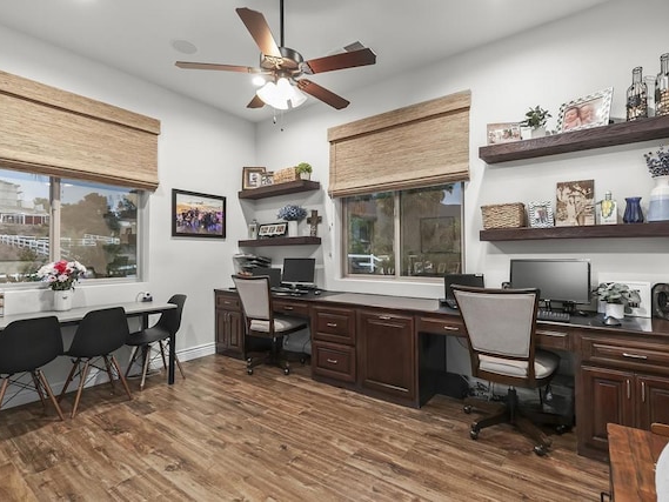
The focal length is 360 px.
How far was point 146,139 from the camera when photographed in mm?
4064

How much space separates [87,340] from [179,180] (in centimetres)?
212

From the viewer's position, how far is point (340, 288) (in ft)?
14.2

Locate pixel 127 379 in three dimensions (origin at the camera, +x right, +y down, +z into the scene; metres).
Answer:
(-2.15, 1.33, 3.82)

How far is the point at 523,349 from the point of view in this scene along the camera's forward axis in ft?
7.46

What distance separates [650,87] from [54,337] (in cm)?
476

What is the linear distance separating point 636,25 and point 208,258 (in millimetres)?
4717

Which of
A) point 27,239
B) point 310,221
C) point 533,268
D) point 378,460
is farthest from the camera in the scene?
point 310,221

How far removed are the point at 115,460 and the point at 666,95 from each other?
14.0 feet

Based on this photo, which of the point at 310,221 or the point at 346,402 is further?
the point at 310,221

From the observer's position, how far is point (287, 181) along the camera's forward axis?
4462 mm

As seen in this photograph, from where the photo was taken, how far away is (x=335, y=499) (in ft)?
6.32

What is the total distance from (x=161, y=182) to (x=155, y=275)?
1.07 metres

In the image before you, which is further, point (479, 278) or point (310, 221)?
point (310, 221)

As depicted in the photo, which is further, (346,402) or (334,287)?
(334,287)

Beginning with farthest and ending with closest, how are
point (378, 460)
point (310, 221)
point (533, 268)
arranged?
1. point (310, 221)
2. point (533, 268)
3. point (378, 460)

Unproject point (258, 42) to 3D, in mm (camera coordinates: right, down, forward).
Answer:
(-475, -1301, 2264)

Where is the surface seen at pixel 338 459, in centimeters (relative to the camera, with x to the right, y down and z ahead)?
(2, 132, 229)

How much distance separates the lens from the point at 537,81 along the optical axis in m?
2.97

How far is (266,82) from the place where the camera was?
274 cm

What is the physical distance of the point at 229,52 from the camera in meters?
3.46

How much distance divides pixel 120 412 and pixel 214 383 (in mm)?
833

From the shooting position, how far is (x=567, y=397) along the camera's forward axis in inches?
109
